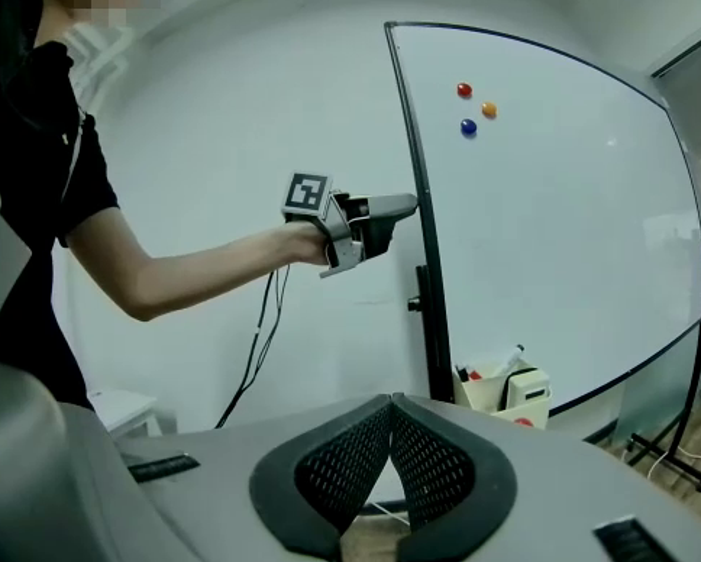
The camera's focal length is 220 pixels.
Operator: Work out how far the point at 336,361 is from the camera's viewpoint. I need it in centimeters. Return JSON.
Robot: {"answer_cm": 77.2}
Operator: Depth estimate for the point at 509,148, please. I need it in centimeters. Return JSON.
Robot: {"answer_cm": 28.1}
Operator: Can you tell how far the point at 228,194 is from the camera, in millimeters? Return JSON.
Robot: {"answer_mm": 866}
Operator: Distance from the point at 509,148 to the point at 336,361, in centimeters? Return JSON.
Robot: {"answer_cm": 78.5}
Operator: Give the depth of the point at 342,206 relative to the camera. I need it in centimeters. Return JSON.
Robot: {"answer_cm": 31.9}
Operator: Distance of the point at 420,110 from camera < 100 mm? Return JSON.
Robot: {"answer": false}
